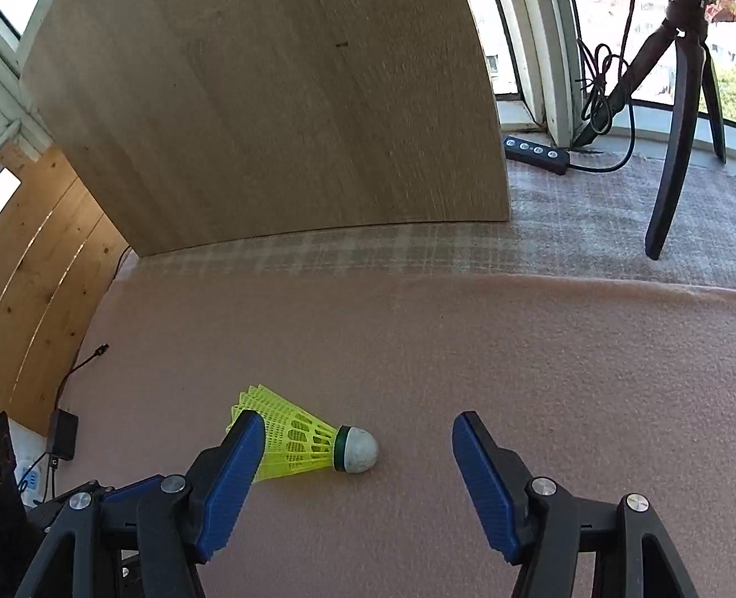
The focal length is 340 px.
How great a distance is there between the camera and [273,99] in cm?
23.0

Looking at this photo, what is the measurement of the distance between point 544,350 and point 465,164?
0.455 ft

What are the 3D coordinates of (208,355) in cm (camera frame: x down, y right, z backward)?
(5.0, -14.6, -28.8)

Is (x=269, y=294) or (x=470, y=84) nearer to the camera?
(x=470, y=84)

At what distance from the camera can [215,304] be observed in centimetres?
32.5

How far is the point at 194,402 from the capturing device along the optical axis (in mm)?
265

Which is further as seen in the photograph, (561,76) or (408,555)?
(561,76)

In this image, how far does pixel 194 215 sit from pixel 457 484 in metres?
0.382

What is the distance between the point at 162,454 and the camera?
9.70 inches

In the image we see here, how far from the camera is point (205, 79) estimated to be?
224 millimetres

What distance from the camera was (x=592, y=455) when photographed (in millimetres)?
139

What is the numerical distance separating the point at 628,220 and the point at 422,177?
0.545 feet

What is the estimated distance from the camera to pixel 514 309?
204mm

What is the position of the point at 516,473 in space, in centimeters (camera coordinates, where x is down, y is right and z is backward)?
(4.5, 3.9, -7.5)

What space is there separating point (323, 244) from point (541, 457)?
0.242 m

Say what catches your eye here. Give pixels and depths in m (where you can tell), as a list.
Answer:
- plaid cloth (607, 230): 0.207 m
- shuttlecock (311, 439): 0.171 m
- black tripod (679, 107)
- wooden board (267, 96): 0.229 m

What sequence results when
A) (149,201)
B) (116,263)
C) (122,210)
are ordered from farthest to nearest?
1. (116,263)
2. (122,210)
3. (149,201)

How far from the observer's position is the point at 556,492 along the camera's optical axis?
0.217ft
